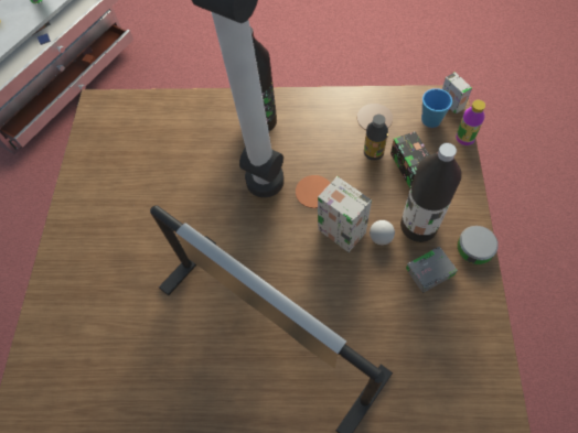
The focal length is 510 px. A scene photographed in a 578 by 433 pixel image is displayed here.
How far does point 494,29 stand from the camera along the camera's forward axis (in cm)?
262.3

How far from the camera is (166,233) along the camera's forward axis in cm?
101.7

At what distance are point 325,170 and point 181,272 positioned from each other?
43.4cm

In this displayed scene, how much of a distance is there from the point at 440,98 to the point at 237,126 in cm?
53.6

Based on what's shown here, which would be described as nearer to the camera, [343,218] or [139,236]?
[343,218]

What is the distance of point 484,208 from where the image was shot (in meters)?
1.224

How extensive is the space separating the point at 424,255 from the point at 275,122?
20.53 inches

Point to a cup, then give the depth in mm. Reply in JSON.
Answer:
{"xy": [436, 103], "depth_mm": 1333}

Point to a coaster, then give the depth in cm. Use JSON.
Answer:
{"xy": [310, 190], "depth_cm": 126.9}

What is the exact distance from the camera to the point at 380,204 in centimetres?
124.5

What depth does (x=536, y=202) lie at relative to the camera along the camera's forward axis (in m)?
2.150

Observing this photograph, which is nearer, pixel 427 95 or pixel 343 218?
pixel 343 218

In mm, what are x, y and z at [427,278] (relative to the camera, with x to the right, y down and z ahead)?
(303, 135, 1121)

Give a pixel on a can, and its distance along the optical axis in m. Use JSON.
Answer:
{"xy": [477, 245], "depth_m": 1.144}

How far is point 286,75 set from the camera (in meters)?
2.547

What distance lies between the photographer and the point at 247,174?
126.2 cm

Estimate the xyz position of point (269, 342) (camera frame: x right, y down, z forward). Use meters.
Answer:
(-0.041, 0.268, 1.105)

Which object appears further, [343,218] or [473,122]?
[473,122]

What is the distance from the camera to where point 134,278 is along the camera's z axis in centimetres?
119.0

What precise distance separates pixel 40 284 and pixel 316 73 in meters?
1.753
